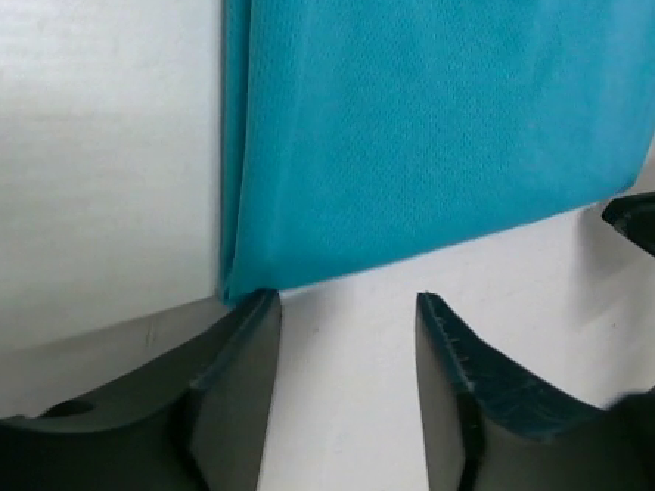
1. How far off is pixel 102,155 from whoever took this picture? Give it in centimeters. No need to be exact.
12 centimeters
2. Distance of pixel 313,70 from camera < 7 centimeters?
no
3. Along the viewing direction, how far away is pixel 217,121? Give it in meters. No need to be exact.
0.13 meters
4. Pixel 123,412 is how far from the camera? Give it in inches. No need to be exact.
3 inches
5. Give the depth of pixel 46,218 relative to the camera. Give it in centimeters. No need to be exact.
11 centimeters
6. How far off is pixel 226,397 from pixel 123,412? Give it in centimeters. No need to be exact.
2 centimeters
